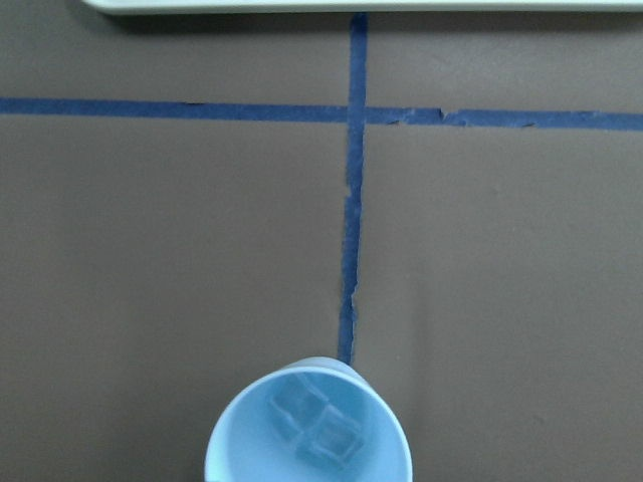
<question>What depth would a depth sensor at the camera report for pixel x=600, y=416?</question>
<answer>24.8 cm</answer>
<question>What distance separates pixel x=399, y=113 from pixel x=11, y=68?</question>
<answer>23.2 cm</answer>
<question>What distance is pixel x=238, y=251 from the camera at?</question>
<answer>26.3 cm</answer>
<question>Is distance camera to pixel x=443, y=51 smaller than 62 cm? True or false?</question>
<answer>true</answer>
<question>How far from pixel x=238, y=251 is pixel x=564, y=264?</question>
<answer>18.1 cm</answer>
